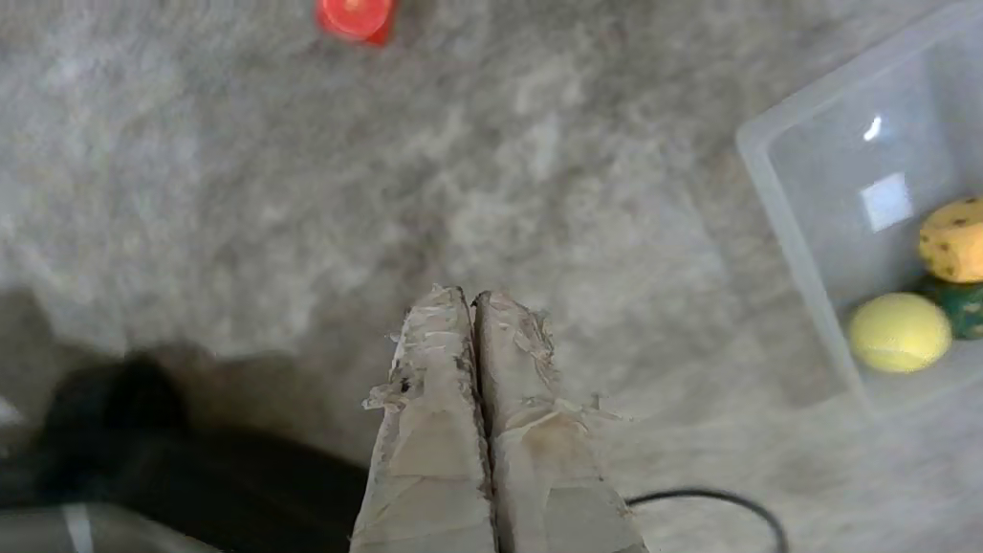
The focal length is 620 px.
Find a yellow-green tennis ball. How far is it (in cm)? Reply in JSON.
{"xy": [897, 326], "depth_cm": 48.3}
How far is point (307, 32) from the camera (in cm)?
47.2
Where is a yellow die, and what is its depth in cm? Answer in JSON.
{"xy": [973, 232], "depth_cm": 45.2}
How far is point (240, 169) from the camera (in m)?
0.519
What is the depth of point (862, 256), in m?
0.515
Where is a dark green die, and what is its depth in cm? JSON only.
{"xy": [982, 304], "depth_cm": 47.0}
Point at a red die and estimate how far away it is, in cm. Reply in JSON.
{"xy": [353, 27], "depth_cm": 42.3}
